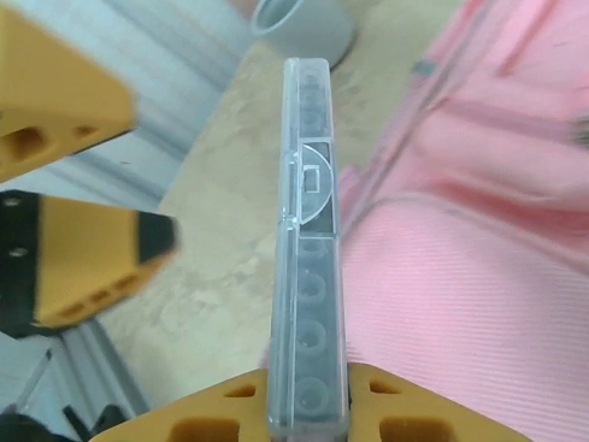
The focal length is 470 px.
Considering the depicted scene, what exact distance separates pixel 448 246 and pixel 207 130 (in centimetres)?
47.3

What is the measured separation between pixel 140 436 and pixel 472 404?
0.13m

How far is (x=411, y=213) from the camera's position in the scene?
21.0 centimetres

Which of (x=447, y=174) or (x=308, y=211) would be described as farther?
(x=447, y=174)

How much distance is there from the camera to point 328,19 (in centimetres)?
44.2

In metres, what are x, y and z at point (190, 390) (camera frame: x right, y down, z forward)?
(-0.090, 0.148, 0.413)

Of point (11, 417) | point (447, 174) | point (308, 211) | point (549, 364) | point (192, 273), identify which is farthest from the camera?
point (192, 273)

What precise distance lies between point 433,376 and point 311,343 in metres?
0.12

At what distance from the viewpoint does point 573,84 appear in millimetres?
197

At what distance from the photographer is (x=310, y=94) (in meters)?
0.11

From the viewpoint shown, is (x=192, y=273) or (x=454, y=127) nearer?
(x=454, y=127)

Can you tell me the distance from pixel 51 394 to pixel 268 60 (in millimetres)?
493

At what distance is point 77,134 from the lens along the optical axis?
118 mm

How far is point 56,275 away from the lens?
18.6cm

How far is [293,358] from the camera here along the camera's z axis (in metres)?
0.07

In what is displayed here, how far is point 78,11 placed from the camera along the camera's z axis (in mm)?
563

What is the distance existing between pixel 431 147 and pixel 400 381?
16.7 centimetres

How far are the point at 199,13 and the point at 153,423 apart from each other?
65.5 centimetres

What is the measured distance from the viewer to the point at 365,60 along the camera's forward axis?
443mm

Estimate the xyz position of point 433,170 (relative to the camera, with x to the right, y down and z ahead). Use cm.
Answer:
(6.7, -2.5, 22.5)

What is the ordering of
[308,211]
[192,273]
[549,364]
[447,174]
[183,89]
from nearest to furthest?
[308,211] → [549,364] → [447,174] → [192,273] → [183,89]

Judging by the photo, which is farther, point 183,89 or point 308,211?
point 183,89

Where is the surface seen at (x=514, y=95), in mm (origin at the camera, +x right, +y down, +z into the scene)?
(104, -59, 216)
